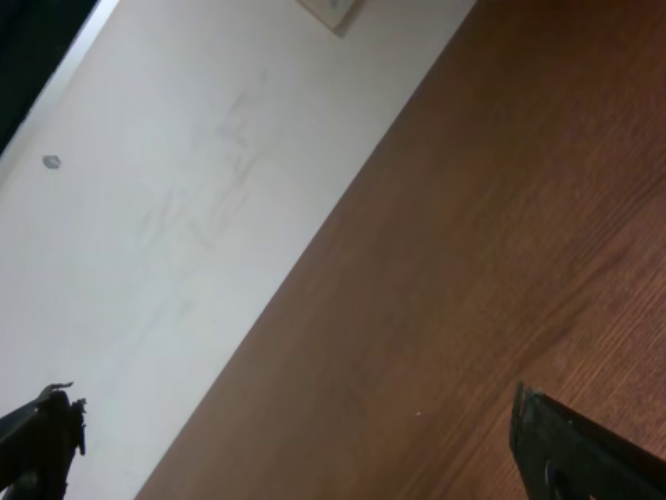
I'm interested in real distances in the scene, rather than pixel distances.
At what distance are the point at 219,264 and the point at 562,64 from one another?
452 mm

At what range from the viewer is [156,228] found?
1.894 ft

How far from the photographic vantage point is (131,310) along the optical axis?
59.0 centimetres

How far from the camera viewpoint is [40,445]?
77mm

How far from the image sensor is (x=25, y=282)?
0.539m

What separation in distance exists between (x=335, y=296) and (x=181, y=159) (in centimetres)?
26.9

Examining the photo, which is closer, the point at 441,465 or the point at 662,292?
the point at 662,292

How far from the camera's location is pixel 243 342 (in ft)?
2.104

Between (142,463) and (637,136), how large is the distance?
70.3cm

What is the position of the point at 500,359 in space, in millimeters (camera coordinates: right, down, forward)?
(102, 67, 286)

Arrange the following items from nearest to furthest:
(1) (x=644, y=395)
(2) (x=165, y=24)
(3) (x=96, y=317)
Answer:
(1) (x=644, y=395)
(2) (x=165, y=24)
(3) (x=96, y=317)

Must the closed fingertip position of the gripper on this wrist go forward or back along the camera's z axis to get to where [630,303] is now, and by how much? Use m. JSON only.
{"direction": "forward", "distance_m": 0.148}

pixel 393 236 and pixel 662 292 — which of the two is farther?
pixel 393 236

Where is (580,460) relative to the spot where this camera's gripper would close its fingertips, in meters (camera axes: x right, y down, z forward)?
(0.048, 0.000, -0.018)

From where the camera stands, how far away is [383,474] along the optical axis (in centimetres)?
30.5

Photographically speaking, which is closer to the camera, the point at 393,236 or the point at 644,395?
the point at 644,395

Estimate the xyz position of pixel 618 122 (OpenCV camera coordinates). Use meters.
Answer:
(0.191, -0.086, 0.317)

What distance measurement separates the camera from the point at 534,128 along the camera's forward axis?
0.386m

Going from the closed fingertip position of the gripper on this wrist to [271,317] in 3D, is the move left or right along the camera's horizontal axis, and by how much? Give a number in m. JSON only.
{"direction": "left", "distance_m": 0.077}

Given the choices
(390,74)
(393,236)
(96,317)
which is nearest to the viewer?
(393,236)

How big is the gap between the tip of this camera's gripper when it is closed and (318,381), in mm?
349

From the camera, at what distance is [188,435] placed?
2.008ft

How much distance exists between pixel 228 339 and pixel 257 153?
0.881ft

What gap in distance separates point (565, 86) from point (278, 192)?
1.187 ft

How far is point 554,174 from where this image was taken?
33.9 centimetres

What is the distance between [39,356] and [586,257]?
62.4cm

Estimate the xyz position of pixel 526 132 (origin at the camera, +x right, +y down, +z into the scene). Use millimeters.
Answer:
(162, -99, 391)
